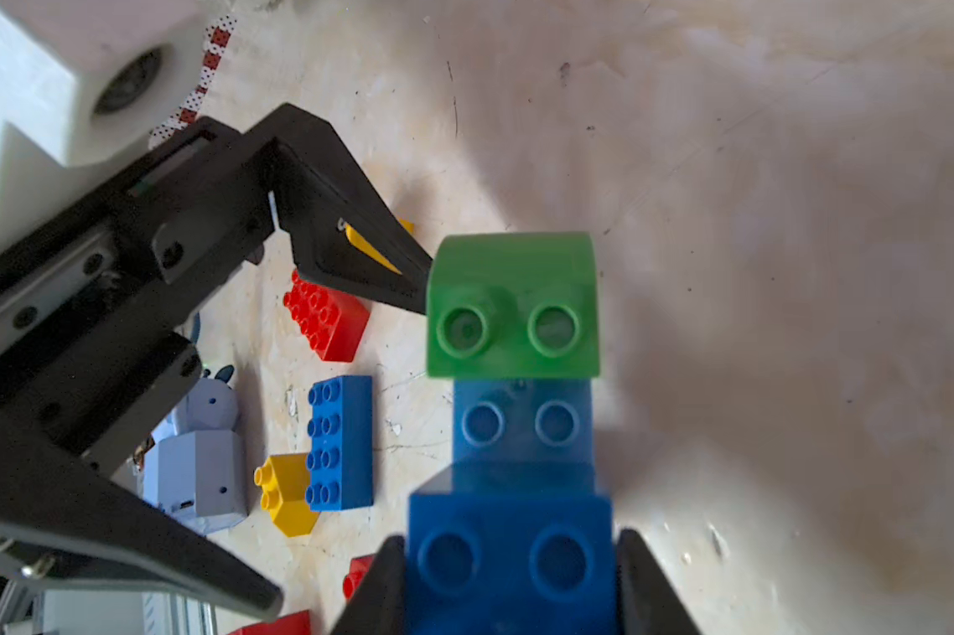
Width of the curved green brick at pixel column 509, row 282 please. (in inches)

My estimate is 1.2 inches.

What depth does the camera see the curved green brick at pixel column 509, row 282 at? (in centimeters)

Estimated at 10.6 centimeters.

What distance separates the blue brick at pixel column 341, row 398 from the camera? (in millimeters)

Maybe 301 millimeters.

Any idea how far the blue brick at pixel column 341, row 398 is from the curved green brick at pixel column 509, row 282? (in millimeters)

Estimated: 224 millimeters.

